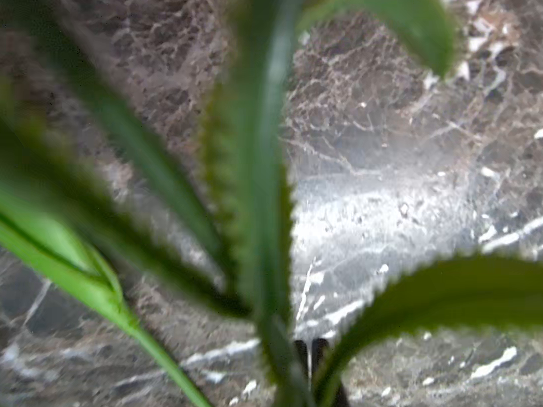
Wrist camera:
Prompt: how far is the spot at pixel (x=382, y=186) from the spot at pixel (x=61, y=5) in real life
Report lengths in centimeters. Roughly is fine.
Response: Close to 13 centimetres.

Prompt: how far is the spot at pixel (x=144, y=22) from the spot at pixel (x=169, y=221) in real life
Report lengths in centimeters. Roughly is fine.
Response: Close to 7 centimetres.

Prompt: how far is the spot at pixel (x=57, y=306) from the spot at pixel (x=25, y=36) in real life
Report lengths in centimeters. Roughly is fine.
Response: Close to 10 centimetres.

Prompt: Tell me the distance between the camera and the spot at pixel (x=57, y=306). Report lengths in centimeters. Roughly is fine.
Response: Approximately 16 centimetres.

